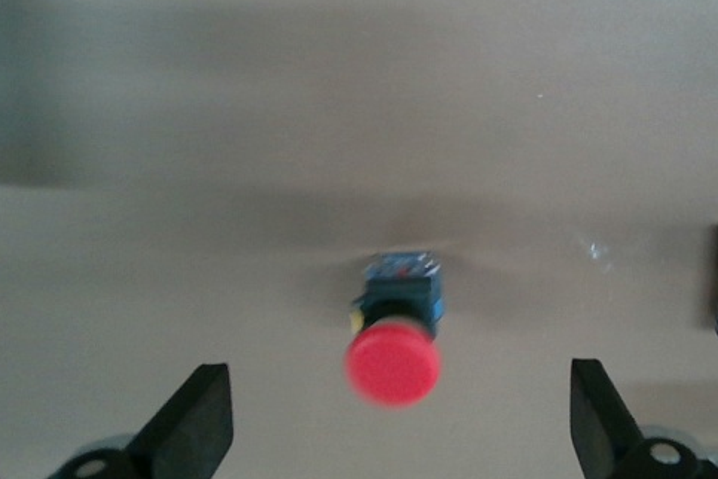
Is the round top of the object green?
No, it's red.
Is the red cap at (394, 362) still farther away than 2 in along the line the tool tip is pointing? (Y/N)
Y.
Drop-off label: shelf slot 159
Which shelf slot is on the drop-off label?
The drop-off label says shelf slot 159.
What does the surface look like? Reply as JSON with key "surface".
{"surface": "plain, smooth, grayish"}
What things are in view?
A small dark blue object with a round red top and two black gripper fingers are on view over a plain grayish surface.
